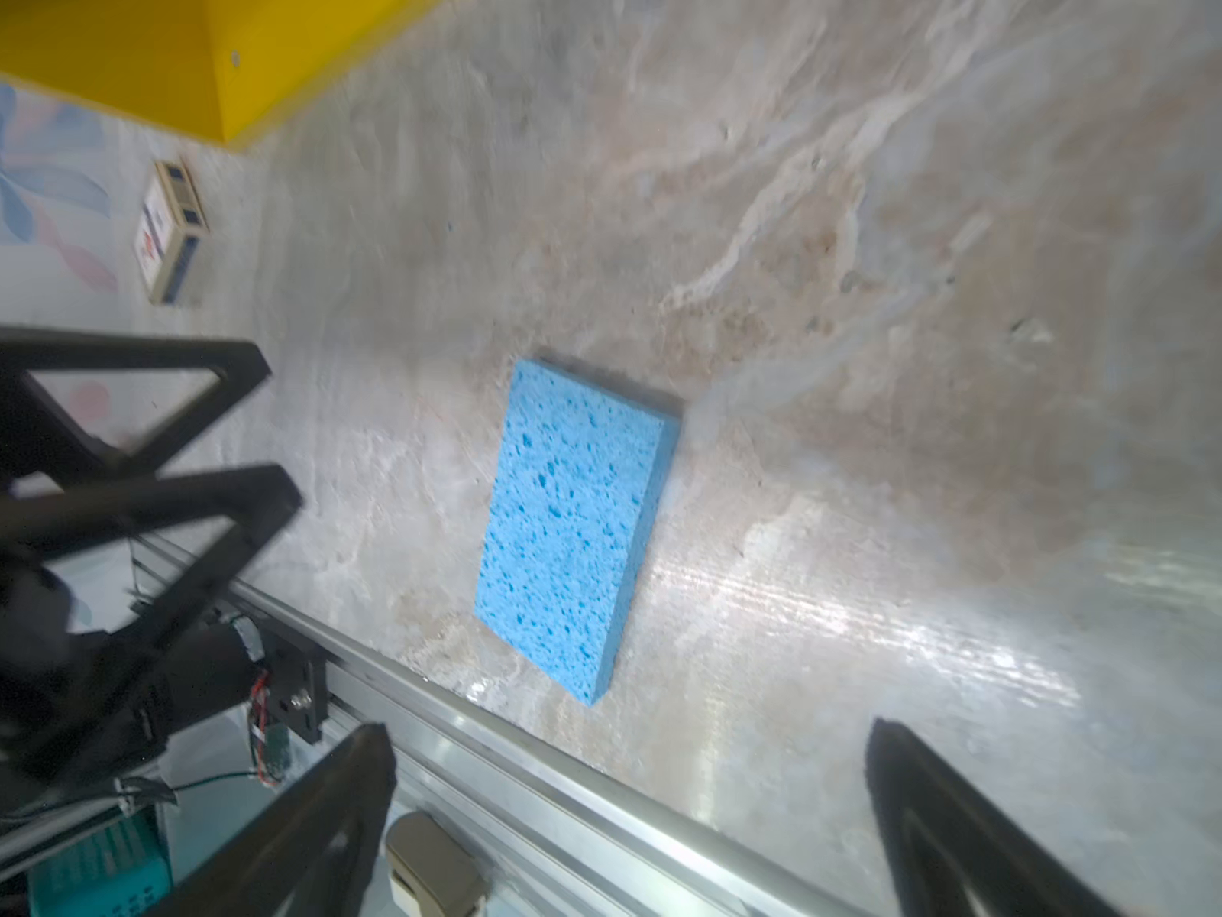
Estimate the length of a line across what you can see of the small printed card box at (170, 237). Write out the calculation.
Real size: about 10.3 cm
Opposite edges: (156, 304), (186, 169)
Size in the image = sqrt((186 - 156)^2 + (304 - 169)^2) = 138 px
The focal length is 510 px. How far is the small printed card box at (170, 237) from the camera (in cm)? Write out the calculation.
Distance from the camera = focal length * real size / size in the image = 510 * 10.3 / 138 = 38.1 cm
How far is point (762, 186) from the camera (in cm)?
16.7
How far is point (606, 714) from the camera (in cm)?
23.2
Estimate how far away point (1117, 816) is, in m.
0.136
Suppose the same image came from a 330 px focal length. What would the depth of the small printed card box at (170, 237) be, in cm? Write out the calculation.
Distance from the camera = focal length * real size / size in the image = 330 * 10.3 / 138 = 24.6 cm
